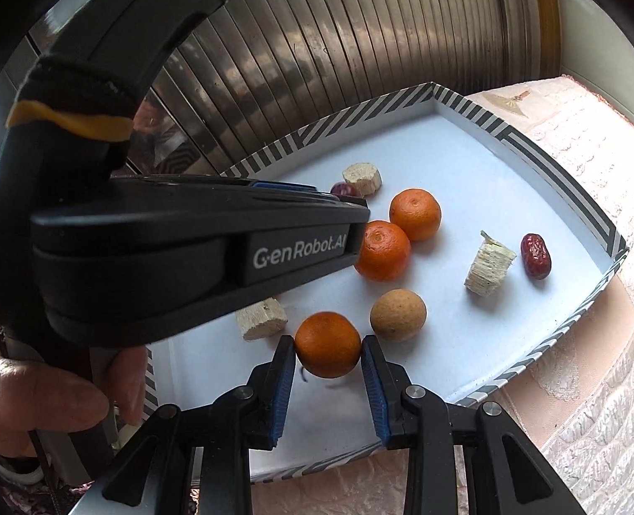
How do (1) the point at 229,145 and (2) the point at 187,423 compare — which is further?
(1) the point at 229,145

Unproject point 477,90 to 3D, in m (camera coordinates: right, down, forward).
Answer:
(0.323, -0.354, 0.368)

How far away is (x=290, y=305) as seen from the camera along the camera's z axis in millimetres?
162

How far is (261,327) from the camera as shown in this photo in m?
0.136

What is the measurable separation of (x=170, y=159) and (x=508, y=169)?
34.7 centimetres

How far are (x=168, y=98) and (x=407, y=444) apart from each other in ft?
1.095

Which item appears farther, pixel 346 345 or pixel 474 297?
pixel 474 297

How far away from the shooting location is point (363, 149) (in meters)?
0.217

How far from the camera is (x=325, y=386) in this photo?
128mm

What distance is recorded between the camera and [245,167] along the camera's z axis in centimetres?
21.3

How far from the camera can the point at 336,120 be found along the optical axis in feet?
0.674

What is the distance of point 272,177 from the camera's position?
0.754 feet

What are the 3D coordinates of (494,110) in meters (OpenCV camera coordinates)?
(0.195, -0.171, 0.202)

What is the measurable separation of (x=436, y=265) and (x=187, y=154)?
28.9 cm

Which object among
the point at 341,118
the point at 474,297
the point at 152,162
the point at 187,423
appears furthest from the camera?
the point at 152,162

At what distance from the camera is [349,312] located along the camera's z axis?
0.479ft

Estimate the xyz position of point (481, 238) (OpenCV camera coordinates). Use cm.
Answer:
(10.5, -1.4, 13.9)

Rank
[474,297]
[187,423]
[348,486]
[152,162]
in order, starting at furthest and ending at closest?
[152,162] > [474,297] > [348,486] > [187,423]

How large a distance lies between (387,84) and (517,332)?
36.6cm

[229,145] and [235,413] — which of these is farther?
[229,145]

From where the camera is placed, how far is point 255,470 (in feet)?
0.363

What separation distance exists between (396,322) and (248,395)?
0.244 ft

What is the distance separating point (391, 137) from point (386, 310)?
0.172 metres
